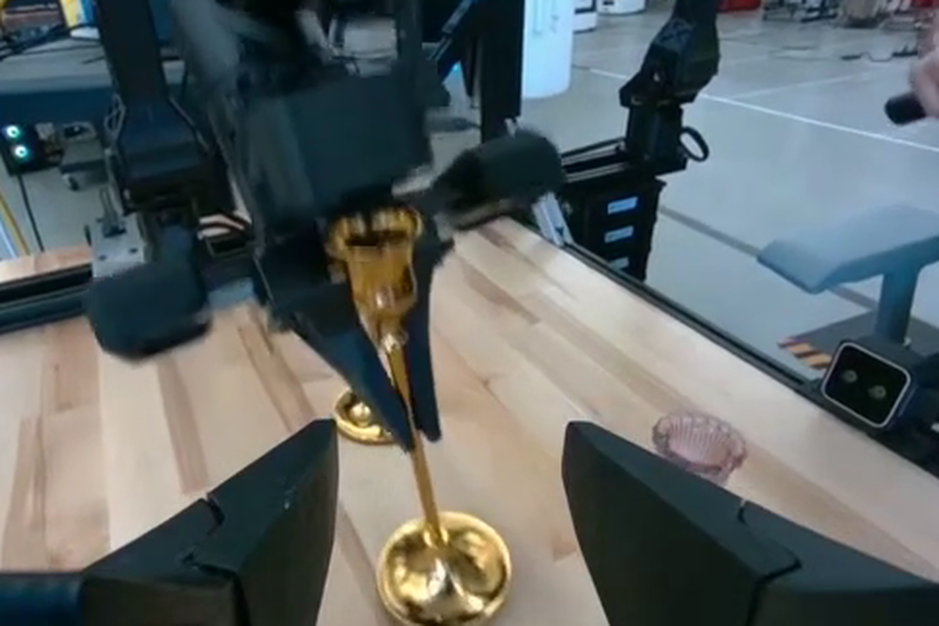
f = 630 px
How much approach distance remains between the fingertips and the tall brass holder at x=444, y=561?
16.0 cm.
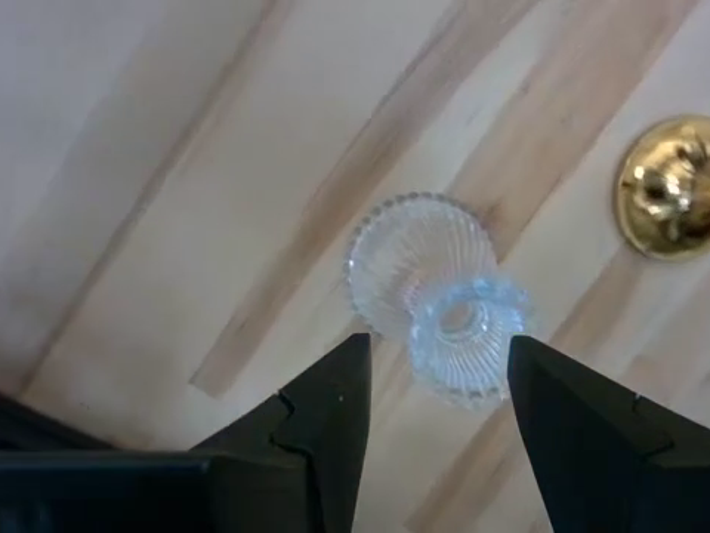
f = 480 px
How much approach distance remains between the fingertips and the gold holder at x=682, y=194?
11.0 cm.
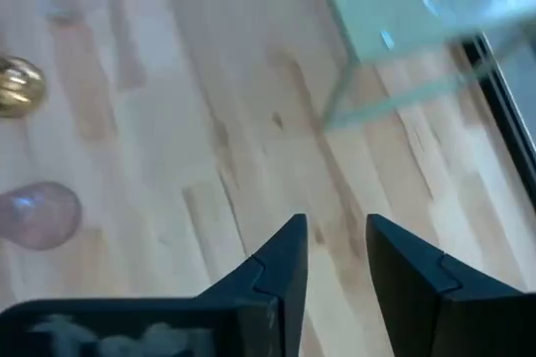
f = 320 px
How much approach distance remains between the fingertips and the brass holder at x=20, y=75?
25.9 cm.
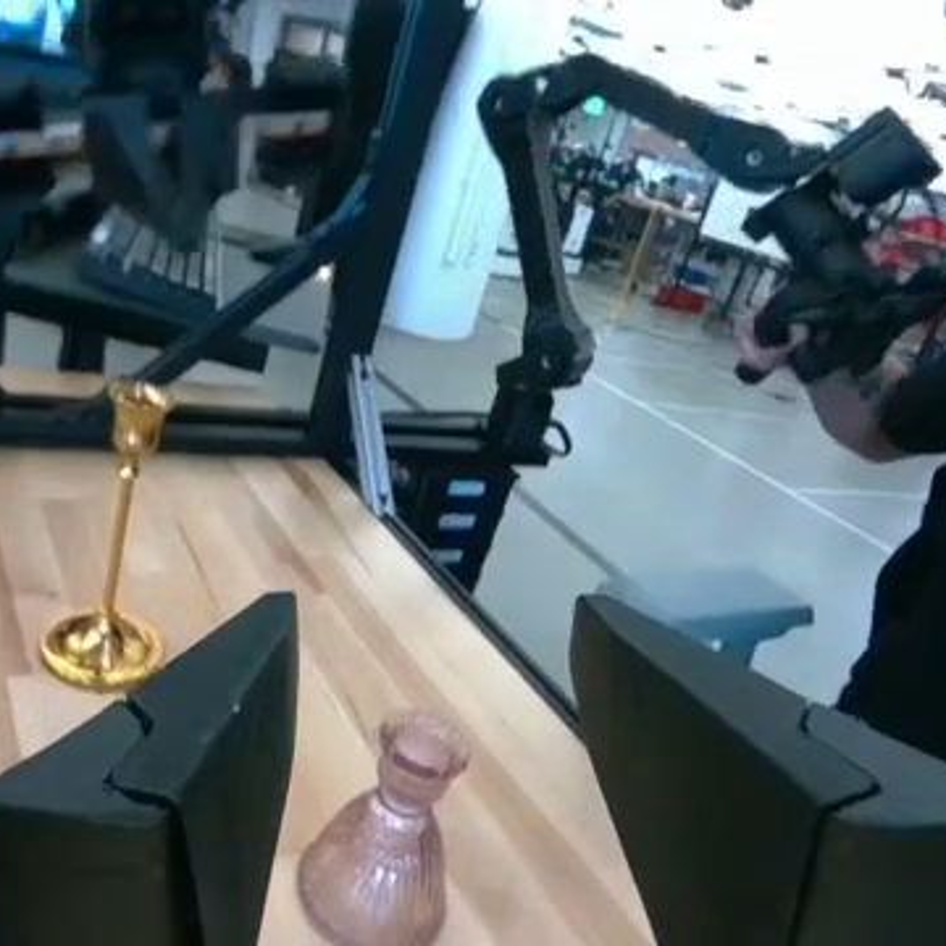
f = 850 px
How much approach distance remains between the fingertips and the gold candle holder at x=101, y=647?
31.8 cm.
